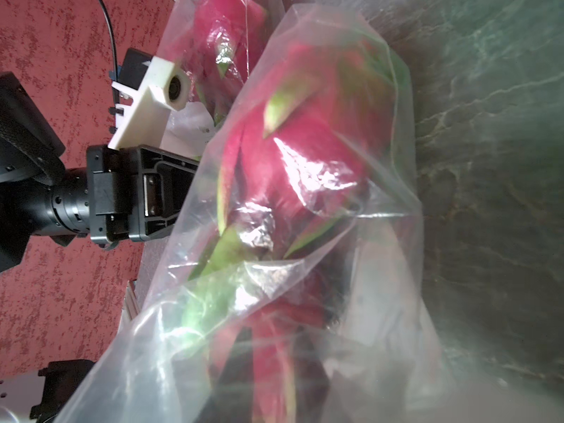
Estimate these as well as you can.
Relative to the camera, the spot at pixel 507,296 sits at a depth of 11.6cm.
Of the spot at pixel 159,104 and the spot at pixel 498,155, the camera is closer to the spot at pixel 498,155.
The range from the camera to the spot at pixel 553,58 is 11.6cm.
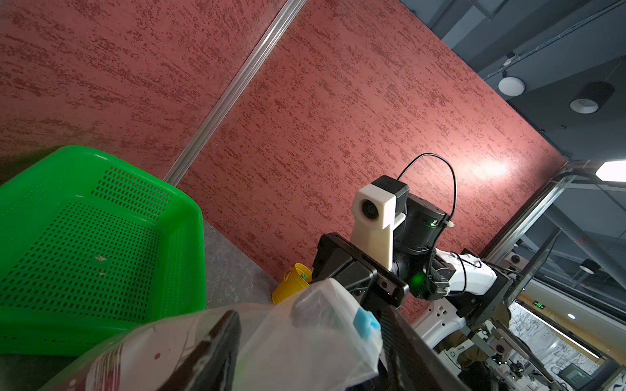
Relative to the camera, the spot at pixel 486,144 sits at a depth of 74.9cm.
Of the spot at pixel 197,286 and the spot at pixel 166,102, the camera is closer to the spot at pixel 197,286.
The range from the camera to the spot at pixel 481,315 is 45.0cm.
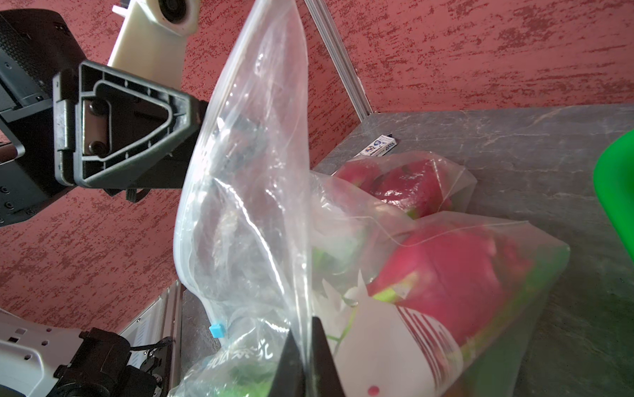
Relative to the camera, the spot at pixel 534,36 sits at a depth of 35.4cm.
Of the spot at pixel 418,22 and the spot at pixel 61,371, the camera is closer to the spot at pixel 61,371.
The range from the camera to the spot at pixel 476,26 is 40.0cm.
